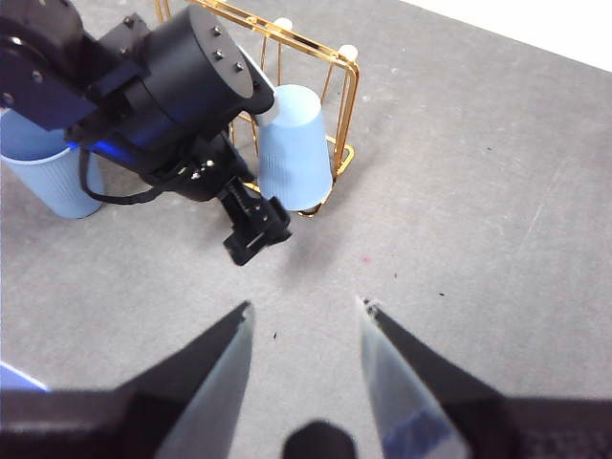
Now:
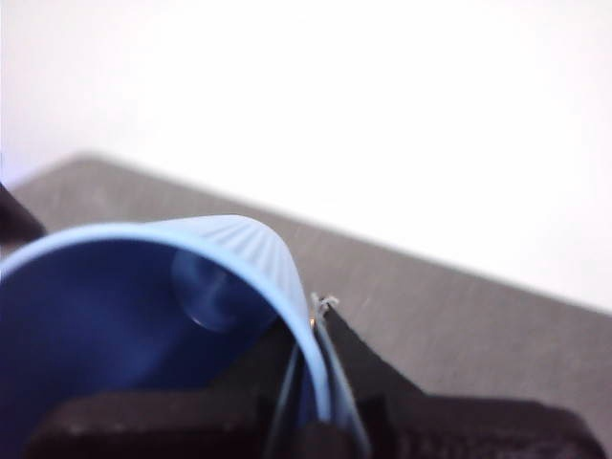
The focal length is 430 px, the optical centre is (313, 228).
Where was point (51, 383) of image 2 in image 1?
out of view
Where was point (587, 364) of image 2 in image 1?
out of view
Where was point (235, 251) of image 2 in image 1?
moved
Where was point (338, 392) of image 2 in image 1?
on the gripper
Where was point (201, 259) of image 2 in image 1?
out of view
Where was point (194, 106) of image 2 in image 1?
out of view
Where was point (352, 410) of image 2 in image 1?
on the gripper
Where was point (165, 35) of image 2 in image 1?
out of view
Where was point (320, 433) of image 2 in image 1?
on the gripper
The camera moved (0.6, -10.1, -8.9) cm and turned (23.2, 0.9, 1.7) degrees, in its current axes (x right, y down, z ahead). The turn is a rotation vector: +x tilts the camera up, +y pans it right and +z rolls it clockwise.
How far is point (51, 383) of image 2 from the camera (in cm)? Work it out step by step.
In image 1: out of view, so can't triangulate
Estimated depth ≈ 13.2 cm
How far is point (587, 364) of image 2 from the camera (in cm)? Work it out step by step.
In image 1: out of view, so can't triangulate
Estimated depth ≈ 71.7 cm
